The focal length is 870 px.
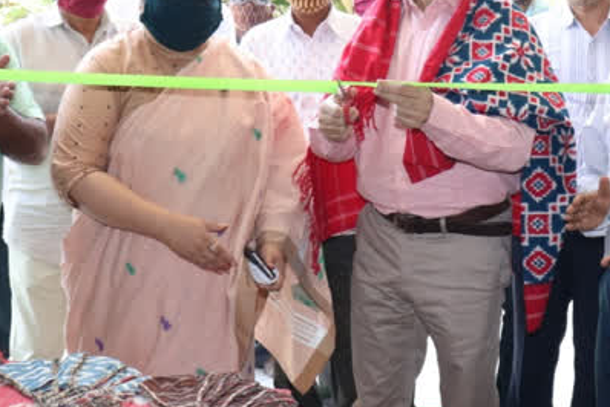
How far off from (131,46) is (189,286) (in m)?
0.63

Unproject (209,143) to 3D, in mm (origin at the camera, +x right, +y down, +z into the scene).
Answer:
(-239, -153, 2196)

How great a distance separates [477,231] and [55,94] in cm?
162

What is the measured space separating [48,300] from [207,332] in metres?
0.92

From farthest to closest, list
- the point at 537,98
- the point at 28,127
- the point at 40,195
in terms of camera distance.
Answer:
the point at 40,195 > the point at 28,127 > the point at 537,98

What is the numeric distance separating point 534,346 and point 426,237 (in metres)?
0.75

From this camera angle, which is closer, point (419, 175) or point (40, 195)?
point (419, 175)

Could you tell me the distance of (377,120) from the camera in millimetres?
2155

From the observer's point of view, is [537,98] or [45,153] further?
[45,153]

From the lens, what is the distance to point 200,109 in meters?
2.20

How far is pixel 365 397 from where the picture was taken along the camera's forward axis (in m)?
2.30

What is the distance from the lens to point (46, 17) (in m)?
2.92

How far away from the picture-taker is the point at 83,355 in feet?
6.34

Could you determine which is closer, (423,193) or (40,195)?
(423,193)

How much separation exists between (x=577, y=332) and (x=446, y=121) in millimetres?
1016

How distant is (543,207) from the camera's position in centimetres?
212

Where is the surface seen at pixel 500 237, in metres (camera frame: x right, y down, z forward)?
(0.48, 0.09, 2.14)

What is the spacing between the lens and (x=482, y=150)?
193 centimetres

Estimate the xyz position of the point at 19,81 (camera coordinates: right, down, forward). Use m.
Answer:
(-0.76, -0.33, 2.37)

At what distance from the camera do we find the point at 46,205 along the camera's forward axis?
2.91m

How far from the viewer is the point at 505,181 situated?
2.13 meters

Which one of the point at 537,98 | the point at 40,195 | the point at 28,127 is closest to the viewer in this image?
the point at 537,98

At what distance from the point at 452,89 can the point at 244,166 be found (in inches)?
22.2
